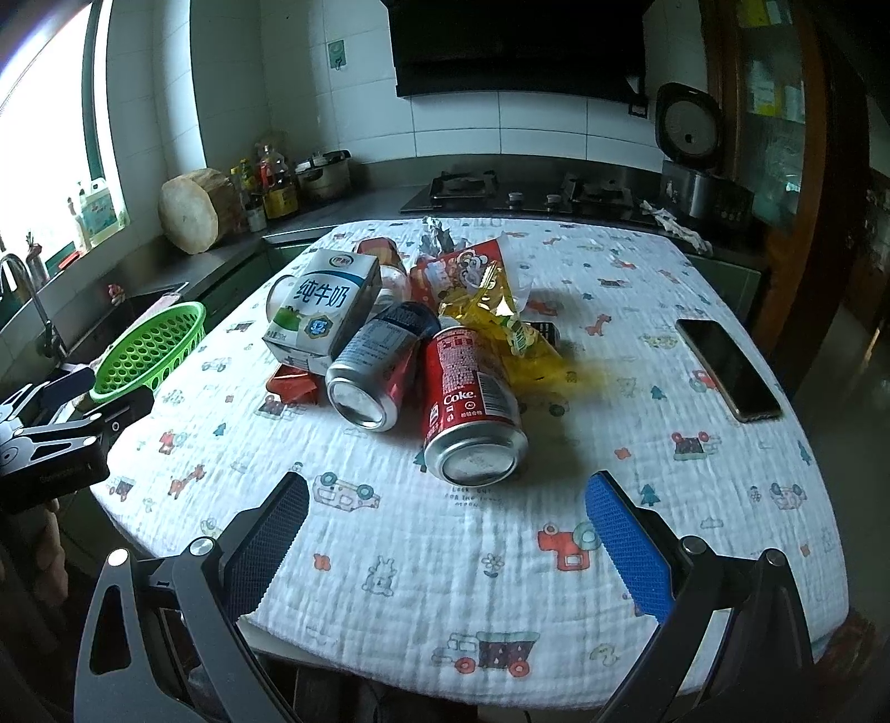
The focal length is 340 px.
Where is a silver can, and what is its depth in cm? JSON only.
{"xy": [373, 367], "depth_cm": 23.3}
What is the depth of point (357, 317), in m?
0.274
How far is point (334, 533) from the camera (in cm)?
20.8
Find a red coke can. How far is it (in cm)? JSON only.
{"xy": [473, 401], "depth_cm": 19.9}
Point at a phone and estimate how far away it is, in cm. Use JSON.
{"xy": [729, 370], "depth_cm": 27.4}
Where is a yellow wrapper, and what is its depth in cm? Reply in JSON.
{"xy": [501, 317], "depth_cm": 24.9}
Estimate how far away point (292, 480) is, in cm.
9.7
